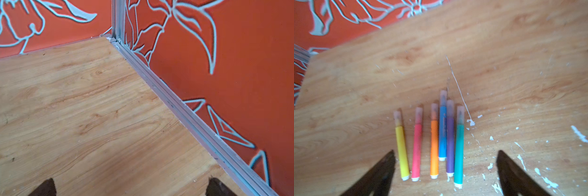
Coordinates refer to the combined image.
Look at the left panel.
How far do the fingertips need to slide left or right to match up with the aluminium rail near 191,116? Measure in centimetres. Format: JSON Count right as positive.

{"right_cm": 15.1}

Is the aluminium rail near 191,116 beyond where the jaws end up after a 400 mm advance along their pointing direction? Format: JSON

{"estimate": false}

